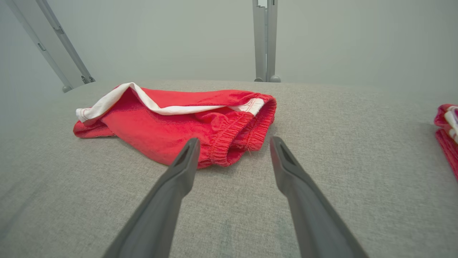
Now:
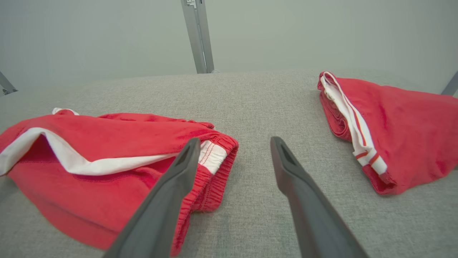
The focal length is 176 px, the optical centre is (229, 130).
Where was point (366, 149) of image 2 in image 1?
out of view
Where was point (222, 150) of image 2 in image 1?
moved
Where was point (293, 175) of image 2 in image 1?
on the gripper
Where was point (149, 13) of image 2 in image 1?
[217, 13]
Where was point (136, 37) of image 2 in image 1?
[201, 37]
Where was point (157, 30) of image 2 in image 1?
[223, 31]
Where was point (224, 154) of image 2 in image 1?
moved
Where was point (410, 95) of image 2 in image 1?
out of view
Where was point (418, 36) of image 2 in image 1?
out of view
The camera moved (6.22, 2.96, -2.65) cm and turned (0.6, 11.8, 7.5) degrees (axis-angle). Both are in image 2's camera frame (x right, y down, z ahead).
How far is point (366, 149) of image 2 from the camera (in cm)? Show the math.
Same point in image 1: out of view, so can't triangulate
Depth ≈ 16.5 cm
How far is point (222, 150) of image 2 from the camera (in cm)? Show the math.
Same point in image 1: it moved, so can't triangulate
Depth ≈ 15.2 cm
